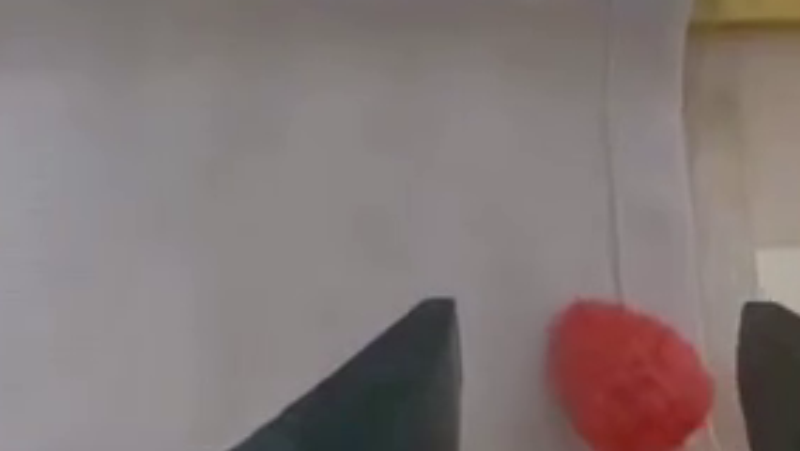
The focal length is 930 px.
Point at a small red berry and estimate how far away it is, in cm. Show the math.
Pixel: (632, 387)
Opposite edges: (558, 314), (685, 442)
Span in the image = √((685 - 558)² + (442 - 314)²) = 180 px
Real span ≈ 2.9 cm
Distance = focal length · real span / span in the image = 930 · 2.9 / 180 = 15.0 cm
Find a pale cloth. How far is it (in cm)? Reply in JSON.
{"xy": [23, 209], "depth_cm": 15.6}
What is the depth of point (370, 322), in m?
0.155
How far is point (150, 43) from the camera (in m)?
0.166
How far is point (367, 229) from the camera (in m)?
0.160
